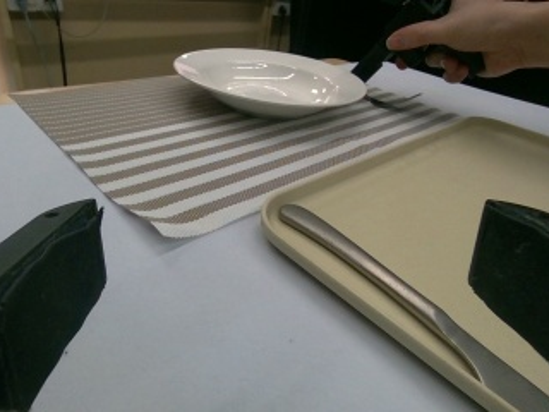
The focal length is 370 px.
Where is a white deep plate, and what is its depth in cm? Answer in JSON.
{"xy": [261, 78], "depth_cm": 47.7}
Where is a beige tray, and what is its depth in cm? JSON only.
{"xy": [414, 187], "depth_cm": 29.2}
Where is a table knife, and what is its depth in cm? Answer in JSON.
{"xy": [397, 287], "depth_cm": 18.8}
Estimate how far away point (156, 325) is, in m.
0.164
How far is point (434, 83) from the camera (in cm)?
61.4
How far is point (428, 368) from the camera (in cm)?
16.0
